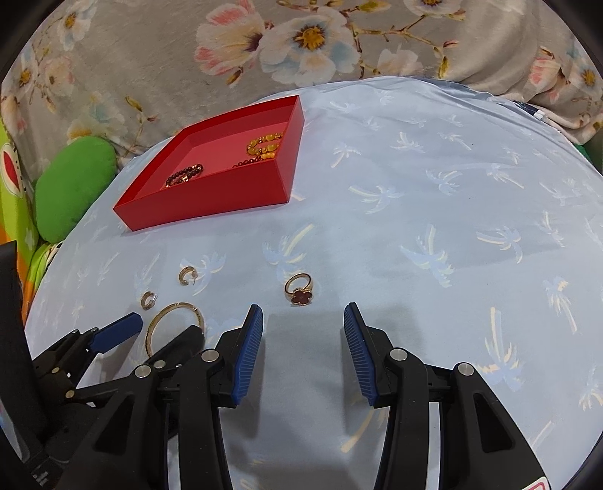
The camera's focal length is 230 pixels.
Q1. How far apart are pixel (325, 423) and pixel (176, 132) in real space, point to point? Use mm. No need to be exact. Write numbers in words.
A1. seven hundred four millimetres

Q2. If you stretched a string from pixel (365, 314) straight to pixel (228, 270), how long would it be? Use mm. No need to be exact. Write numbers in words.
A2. one hundred twelve millimetres

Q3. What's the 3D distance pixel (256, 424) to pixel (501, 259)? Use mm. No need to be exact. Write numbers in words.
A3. two hundred six millimetres

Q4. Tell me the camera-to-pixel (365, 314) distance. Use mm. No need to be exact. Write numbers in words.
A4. one hundred thirty-seven millimetres

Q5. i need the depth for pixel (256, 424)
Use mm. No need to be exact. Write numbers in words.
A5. one hundred seven millimetres

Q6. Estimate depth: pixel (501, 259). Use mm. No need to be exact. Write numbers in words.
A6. one hundred thirty-three millimetres

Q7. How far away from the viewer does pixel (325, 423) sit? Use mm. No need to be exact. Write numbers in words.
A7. one hundred two millimetres

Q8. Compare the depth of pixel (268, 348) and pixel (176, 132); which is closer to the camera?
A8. pixel (268, 348)

